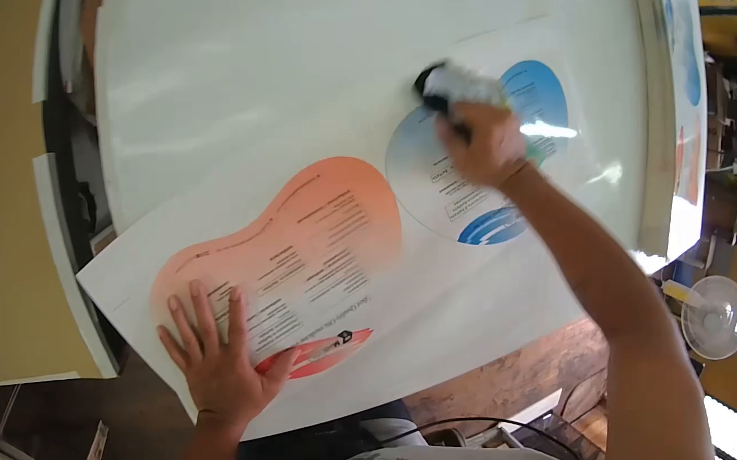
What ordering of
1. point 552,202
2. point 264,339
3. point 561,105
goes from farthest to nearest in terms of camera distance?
1. point 561,105
2. point 264,339
3. point 552,202

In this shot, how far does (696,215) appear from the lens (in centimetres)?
60.4

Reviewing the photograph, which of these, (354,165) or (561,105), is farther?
(561,105)

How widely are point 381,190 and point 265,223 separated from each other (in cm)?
12.9

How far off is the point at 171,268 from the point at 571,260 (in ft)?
1.32

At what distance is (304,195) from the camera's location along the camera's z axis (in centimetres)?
34.9

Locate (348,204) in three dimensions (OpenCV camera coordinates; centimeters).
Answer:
(-2.2, -2.7, 36.8)

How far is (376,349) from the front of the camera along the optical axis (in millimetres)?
425

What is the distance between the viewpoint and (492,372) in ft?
5.29

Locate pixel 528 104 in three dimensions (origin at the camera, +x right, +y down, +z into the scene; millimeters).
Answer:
(211, -172, 409)

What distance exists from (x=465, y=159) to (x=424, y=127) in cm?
5.9

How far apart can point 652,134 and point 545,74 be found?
0.34 meters

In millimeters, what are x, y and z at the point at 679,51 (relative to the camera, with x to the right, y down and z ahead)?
(639, -390, 426)

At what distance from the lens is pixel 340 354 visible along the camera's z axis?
408mm

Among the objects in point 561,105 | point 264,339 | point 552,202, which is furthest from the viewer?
point 561,105

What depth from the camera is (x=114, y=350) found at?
414 millimetres

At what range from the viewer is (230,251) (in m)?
0.34

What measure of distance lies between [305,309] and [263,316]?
4.9cm

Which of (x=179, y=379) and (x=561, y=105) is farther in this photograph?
(x=561, y=105)

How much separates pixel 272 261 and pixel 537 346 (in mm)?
1731

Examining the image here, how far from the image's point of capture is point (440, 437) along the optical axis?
5.193 ft

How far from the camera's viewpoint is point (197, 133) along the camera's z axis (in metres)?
0.29
